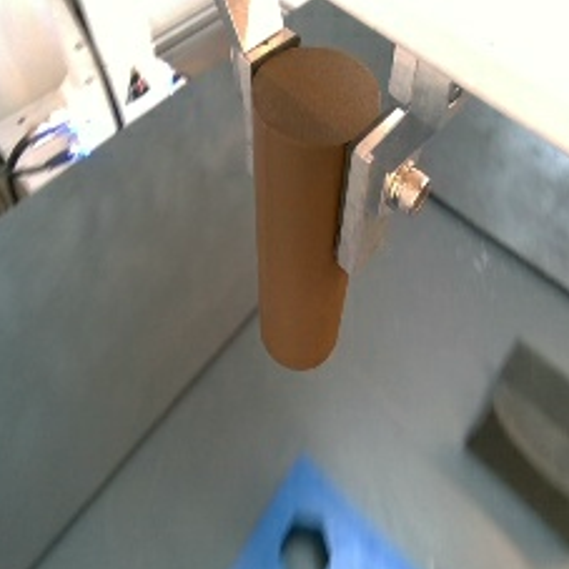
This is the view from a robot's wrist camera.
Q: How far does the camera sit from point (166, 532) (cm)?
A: 37.2
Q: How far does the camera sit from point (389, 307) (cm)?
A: 49.0
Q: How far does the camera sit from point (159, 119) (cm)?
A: 40.9
